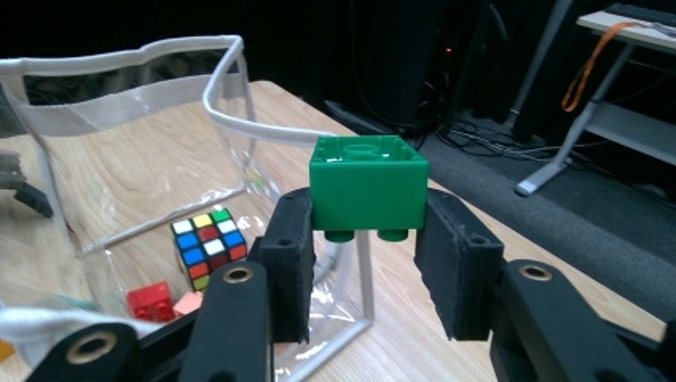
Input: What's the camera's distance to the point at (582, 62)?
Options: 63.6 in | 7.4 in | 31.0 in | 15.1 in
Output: 63.6 in
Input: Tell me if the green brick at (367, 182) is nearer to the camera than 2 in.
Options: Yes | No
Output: No
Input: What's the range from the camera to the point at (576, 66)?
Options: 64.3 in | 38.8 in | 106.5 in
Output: 64.3 in
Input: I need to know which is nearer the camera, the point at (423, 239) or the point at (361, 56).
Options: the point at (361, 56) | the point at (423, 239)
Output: the point at (423, 239)
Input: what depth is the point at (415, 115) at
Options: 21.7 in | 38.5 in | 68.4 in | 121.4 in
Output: 68.4 in
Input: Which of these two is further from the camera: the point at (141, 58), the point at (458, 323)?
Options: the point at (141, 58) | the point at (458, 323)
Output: the point at (141, 58)
